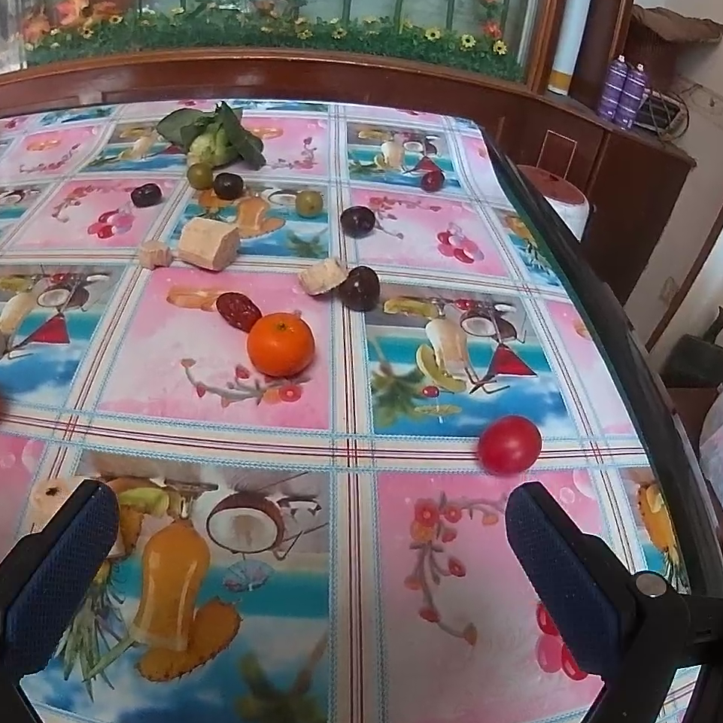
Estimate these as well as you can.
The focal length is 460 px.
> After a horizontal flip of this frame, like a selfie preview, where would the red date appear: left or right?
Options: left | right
right
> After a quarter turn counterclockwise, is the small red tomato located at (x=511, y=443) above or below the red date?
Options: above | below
above
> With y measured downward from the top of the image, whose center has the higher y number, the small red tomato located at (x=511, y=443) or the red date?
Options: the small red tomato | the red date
the small red tomato
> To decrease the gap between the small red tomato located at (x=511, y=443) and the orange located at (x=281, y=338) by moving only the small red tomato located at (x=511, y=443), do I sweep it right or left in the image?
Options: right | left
left
